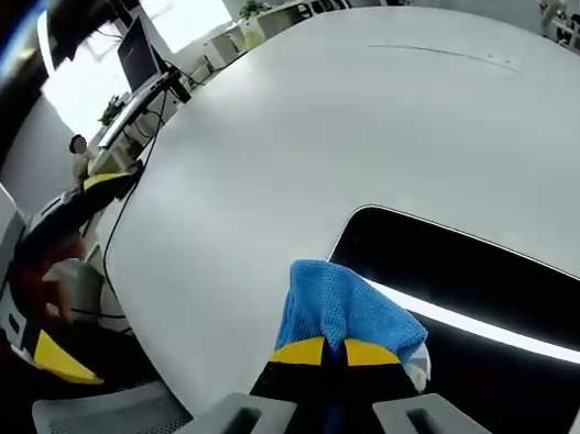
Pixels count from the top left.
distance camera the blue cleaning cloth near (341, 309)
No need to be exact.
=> 11 cm
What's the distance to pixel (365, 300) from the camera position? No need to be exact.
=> 10 cm
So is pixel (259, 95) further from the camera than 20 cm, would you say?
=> yes
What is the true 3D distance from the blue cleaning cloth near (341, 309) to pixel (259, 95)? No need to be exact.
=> 37 cm
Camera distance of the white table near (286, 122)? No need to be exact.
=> 27 cm
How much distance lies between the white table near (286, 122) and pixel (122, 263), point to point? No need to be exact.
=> 32 cm
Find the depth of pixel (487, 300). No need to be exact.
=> 9 cm
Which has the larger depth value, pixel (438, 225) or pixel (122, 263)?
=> pixel (122, 263)
